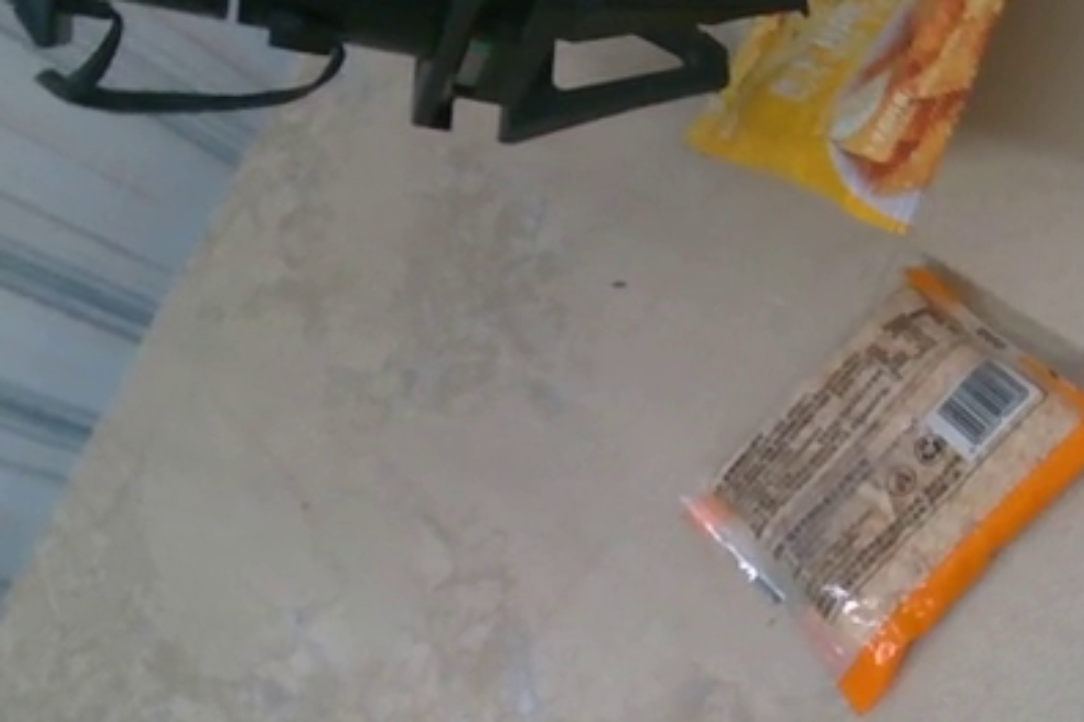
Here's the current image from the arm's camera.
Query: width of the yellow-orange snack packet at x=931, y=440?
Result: 3.6 inches.
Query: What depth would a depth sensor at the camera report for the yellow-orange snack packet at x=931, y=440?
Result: 11.0 inches.
